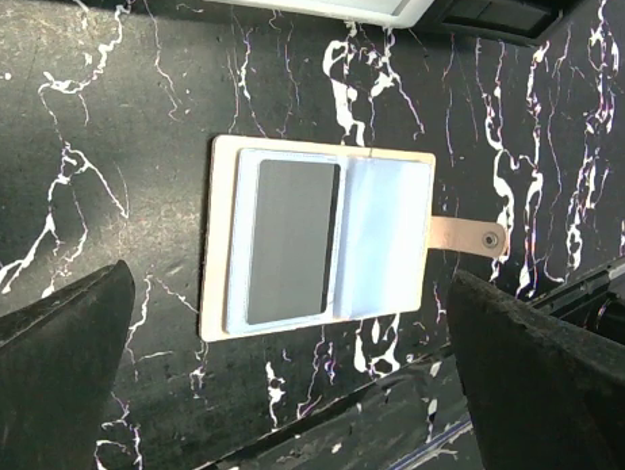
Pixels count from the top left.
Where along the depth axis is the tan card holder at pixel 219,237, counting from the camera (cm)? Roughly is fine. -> 26 cm
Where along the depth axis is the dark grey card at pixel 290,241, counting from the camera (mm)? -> 281 mm
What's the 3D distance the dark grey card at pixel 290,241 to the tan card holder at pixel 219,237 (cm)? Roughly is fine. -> 4 cm
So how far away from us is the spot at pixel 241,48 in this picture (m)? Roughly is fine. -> 0.25 m
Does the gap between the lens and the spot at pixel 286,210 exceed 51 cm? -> no
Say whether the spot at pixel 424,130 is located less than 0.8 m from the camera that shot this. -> yes
